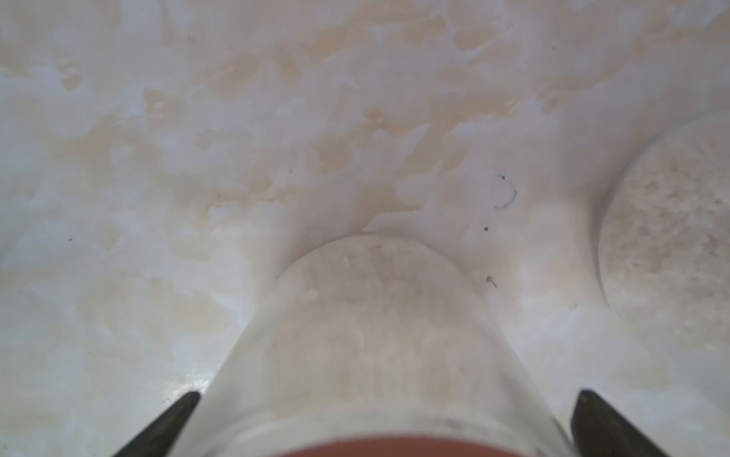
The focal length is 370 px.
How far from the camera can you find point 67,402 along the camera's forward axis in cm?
15.8

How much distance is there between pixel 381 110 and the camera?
128 millimetres

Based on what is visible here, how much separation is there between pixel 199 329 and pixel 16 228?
0.071 metres

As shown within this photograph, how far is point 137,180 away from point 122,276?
0.114ft

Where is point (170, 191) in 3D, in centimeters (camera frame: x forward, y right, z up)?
(13.7, -6.8, 1.3)

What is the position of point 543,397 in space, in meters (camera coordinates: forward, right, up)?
(0.153, 0.075, -0.065)

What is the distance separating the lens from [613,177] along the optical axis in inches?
5.12

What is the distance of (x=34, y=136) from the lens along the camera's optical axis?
13.3 centimetres

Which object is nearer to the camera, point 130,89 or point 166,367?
point 130,89

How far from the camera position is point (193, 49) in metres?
0.125

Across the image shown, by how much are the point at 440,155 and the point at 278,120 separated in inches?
2.28

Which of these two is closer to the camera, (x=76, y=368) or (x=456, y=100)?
(x=456, y=100)

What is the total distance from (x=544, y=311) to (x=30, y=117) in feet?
0.644

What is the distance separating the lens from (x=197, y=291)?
146mm

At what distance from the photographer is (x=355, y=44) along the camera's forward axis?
12.3cm

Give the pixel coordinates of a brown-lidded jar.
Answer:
(376, 344)

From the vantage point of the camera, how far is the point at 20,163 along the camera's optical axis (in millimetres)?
136
